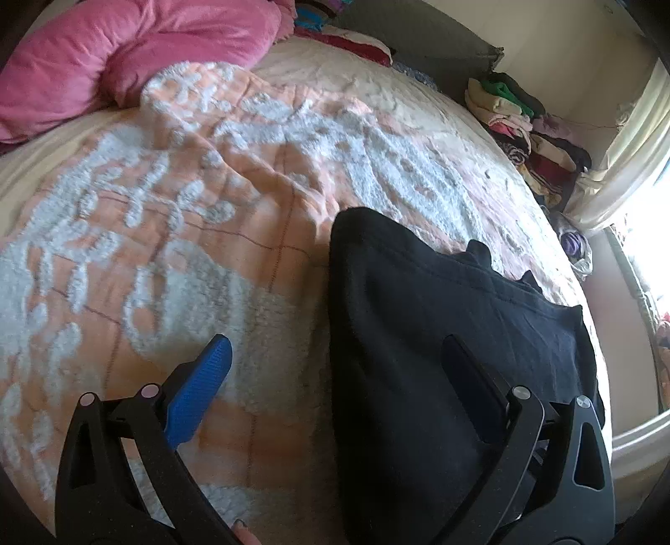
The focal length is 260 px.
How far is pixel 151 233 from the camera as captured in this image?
127 millimetres

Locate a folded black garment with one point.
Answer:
(440, 319)

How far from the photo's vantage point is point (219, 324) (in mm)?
117

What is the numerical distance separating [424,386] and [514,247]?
1.074ft

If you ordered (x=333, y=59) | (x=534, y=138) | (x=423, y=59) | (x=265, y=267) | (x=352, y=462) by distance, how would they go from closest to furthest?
(x=352, y=462) < (x=265, y=267) < (x=333, y=59) < (x=534, y=138) < (x=423, y=59)

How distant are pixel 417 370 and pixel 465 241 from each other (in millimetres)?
197

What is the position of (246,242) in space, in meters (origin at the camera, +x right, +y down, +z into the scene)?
(-0.052, -0.015, 0.147)

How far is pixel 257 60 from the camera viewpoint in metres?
0.350

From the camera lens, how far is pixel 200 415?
0.073m

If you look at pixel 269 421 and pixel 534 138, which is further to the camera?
pixel 534 138

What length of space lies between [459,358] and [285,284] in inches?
3.80

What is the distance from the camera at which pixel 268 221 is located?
159mm

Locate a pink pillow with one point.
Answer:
(126,55)

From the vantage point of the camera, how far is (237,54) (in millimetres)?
285

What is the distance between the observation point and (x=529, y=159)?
1172 mm

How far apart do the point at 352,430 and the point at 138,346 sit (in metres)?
0.109

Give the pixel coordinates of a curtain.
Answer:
(628, 143)

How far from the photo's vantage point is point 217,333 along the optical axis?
0.376 ft

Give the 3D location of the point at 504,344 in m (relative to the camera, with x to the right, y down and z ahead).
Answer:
(0.134, 0.061, 0.165)

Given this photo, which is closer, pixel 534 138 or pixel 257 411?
pixel 257 411
